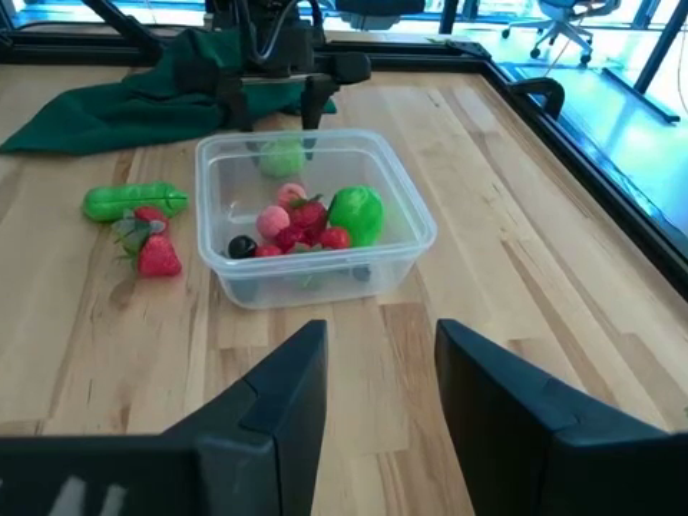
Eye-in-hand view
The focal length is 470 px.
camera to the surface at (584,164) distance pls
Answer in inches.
It's about 21.0 inches away.

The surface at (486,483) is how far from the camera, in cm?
Looks like 7.8 centimeters.

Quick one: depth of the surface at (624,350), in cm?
It's about 35.4 centimeters away.

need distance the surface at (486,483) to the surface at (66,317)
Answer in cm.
I'd say 34.0 centimeters.

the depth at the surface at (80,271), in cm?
36.7 centimeters or so.

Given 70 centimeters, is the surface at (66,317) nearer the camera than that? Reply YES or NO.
YES

